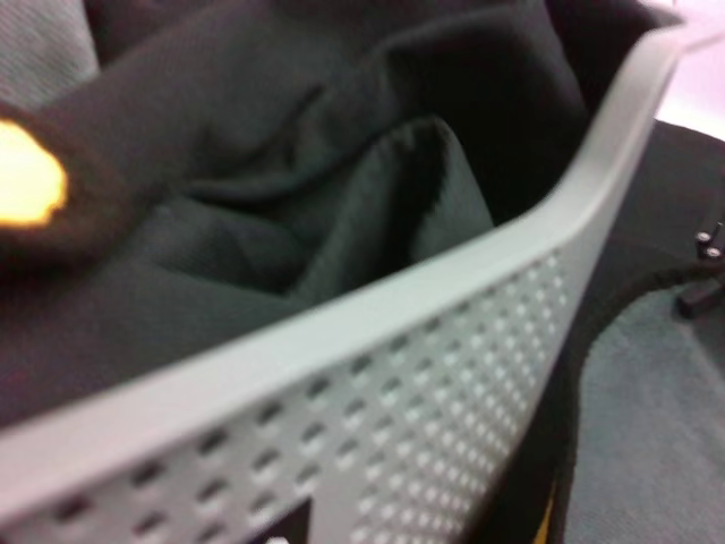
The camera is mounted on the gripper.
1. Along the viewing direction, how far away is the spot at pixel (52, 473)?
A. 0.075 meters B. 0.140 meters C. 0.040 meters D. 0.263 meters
A
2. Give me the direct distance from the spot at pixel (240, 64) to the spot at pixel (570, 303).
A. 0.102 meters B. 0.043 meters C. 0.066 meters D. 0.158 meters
A
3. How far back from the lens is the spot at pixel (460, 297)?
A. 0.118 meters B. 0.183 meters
A
